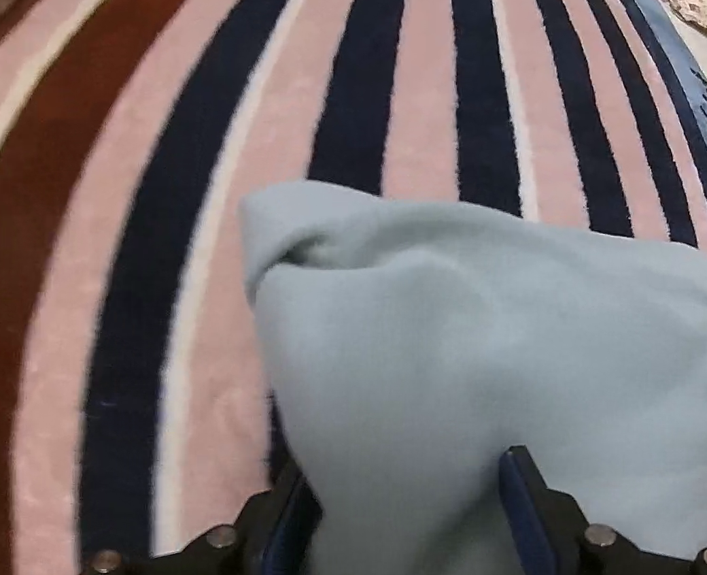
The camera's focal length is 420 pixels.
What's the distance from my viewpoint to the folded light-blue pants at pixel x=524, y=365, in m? About 0.121 m
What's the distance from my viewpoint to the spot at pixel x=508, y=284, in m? About 0.136 m
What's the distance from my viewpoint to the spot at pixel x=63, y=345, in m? About 0.130 m
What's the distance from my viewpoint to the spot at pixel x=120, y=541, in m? About 0.108 m
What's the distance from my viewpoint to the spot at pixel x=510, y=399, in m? About 0.114 m
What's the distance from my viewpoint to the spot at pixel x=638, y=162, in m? About 0.218 m
